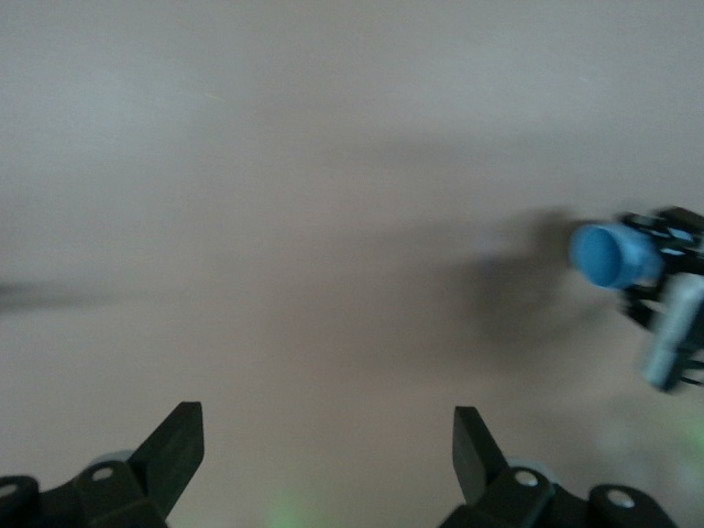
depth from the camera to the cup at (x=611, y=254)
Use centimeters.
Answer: Looks like 50.7 cm.
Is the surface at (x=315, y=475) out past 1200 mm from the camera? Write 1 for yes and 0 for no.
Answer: 0
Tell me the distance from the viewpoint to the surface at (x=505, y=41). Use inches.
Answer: 18.8 in from the camera.
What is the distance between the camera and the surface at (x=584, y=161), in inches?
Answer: Somewhere near 21.4 in.
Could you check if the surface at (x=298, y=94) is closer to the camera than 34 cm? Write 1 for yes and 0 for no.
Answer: 0
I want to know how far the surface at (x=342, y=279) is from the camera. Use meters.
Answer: Roughly 0.533 m from the viewpoint.
